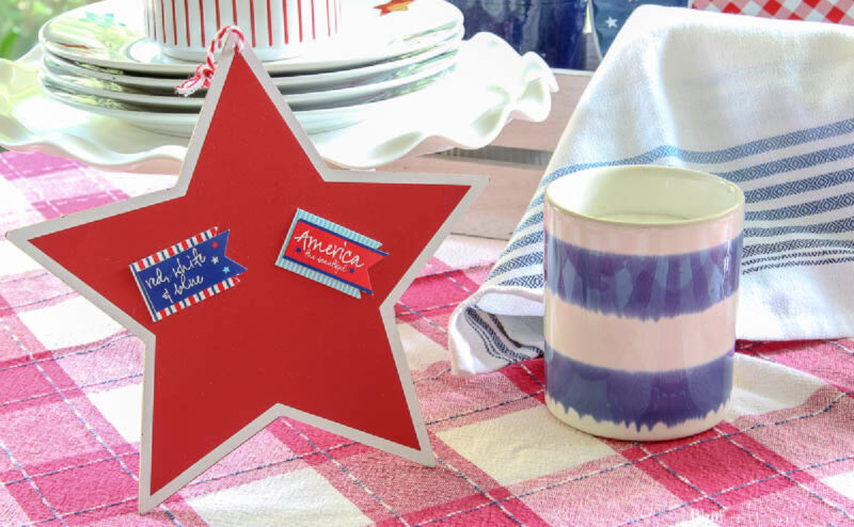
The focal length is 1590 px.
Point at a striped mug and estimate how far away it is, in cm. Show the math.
Location: (641, 299)
Opposite edges: (636, 437), (647, 166)
Apparent size = √((647 - 636)² + (437 - 166)²) = 271 px
True size ≈ 12.1 cm
Distance = focal length · true size / apparent size = 1590 · 12.1 / 271 = 71.0 cm
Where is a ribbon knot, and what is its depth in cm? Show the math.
Location: (209, 63)
Opposite edges: (184, 95), (237, 27)
Apparent size = √((237 - 184)² + (95 - 27)²) = 86 px
True size ≈ 3.6 cm
Distance = focal length · true size / apparent size = 1590 · 3.6 / 86 = 66.6 cm
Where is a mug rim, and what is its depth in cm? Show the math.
Location: (660, 169)
Opposite edges: (544, 196), (743, 196)
Apparent size = 743 - 544 = 199 px
True size ≈ 8.9 cm
Distance = focal length · true size / apparent size = 1590 · 8.9 / 199 = 71.1 cm
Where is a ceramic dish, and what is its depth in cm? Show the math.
Location: (281, 82)
Opposite edges: (50, 66), (457, 47)
Apparent size = √((457 - 50)² + (66 - 47)²) = 407 px
True size ≈ 18.3 cm
Distance = focal length · true size / apparent size = 1590 · 18.3 / 407 = 71.5 cm
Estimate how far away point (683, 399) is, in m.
0.711
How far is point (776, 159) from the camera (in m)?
0.841
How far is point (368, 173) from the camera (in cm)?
68.0
